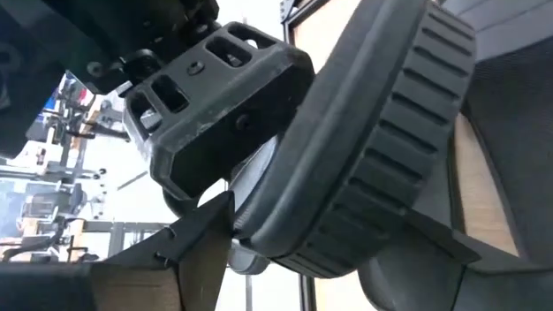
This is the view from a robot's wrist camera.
Question: Need the closer of the surface at [462, 144] and the surface at [402, 130] to the camera.
Answer: the surface at [402, 130]

Question: Estimate how far the surface at [462, 144] lies from the surface at [383, 199] in the physical scene.
Answer: 186 mm

Question: From the surface at [452, 155], how far is the surface at [460, 282]?
Answer: 178 mm

